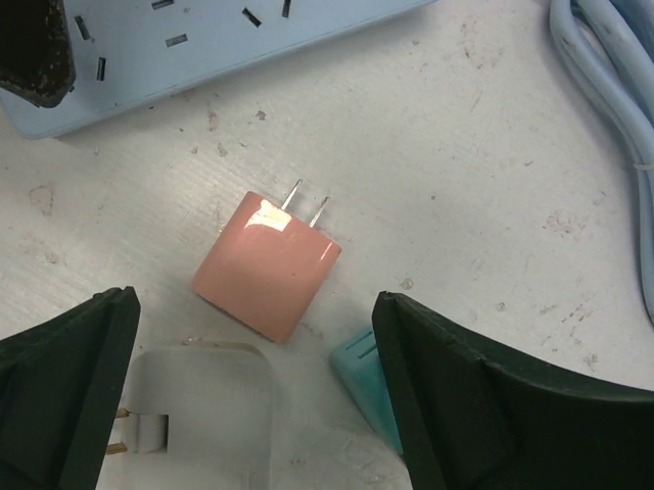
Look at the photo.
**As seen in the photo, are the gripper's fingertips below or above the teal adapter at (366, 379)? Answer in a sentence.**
The gripper's fingertips appear above the teal adapter at (366, 379) in the photo.

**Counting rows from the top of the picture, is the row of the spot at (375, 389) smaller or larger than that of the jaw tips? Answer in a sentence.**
The row number is larger for the spot at (375, 389).

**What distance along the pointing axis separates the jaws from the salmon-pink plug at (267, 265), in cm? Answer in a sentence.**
Projected onto the approach axis, the distance from the fingertips to the salmon-pink plug at (267, 265) comes to 1.4cm.

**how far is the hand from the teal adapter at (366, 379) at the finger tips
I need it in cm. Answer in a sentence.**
The gap from the gripper tips to the teal adapter at (366, 379) is around 4.5cm.

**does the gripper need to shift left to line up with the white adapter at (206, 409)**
yes

